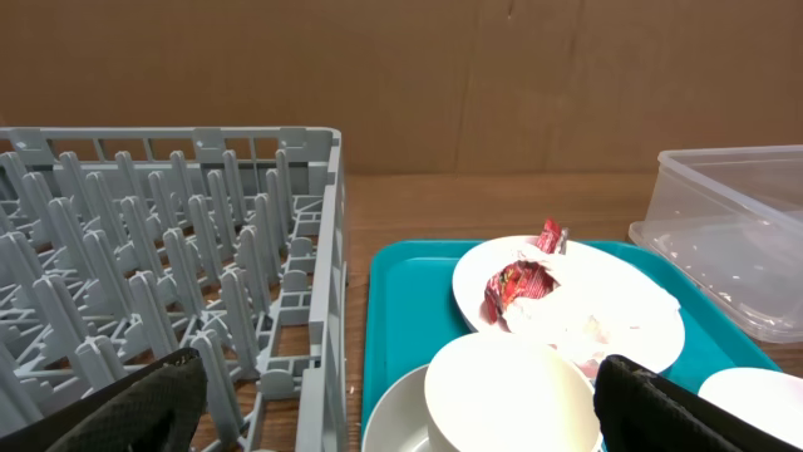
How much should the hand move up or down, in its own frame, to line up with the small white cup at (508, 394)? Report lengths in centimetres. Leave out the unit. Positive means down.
8.5
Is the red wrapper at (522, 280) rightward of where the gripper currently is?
Yes
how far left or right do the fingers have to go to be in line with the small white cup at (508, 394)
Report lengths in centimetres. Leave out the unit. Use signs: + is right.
5.1
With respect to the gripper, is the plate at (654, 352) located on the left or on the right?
right
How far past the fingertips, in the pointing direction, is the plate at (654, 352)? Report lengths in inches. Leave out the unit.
6.4
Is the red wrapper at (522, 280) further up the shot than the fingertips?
Yes
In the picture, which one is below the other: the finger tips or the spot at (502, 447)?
The spot at (502, 447)
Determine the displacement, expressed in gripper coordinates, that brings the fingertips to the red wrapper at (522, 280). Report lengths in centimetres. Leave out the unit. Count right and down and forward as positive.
[10.5, 12.7, 23.1]
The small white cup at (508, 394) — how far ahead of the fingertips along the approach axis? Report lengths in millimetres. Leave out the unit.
68
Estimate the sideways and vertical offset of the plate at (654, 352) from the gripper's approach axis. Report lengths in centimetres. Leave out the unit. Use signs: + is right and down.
[19.1, 14.8]
